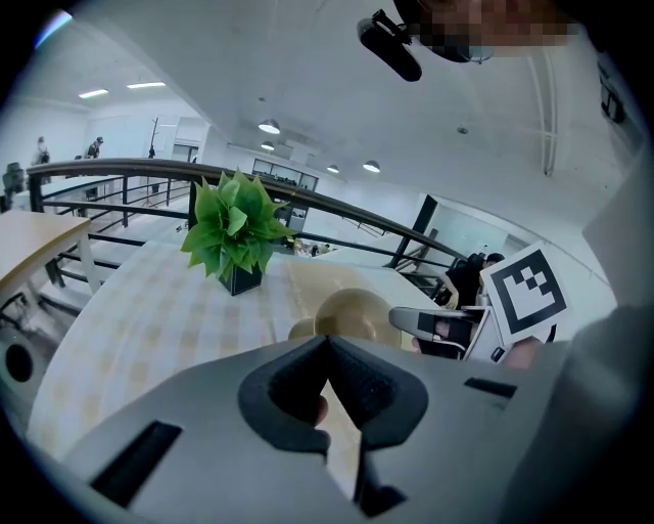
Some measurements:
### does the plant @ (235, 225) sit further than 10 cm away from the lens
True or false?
True

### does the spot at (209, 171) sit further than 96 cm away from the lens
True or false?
False

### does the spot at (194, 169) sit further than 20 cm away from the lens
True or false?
True

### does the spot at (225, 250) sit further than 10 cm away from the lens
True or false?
True

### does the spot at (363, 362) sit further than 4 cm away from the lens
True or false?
True

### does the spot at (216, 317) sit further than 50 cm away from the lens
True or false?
False

